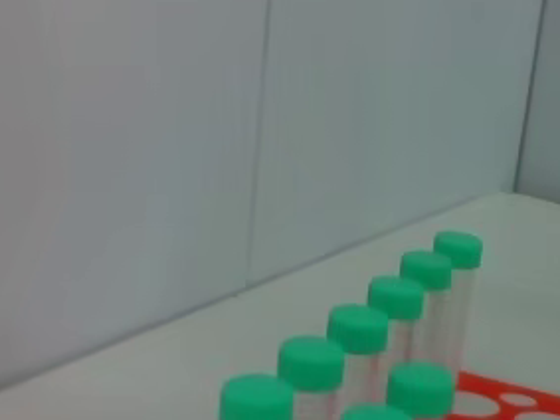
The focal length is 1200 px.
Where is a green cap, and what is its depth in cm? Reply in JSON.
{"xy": [256, 405], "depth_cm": 34.6}
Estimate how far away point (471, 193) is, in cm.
99.3
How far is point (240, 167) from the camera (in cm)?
69.9
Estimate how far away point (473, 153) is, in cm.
97.4
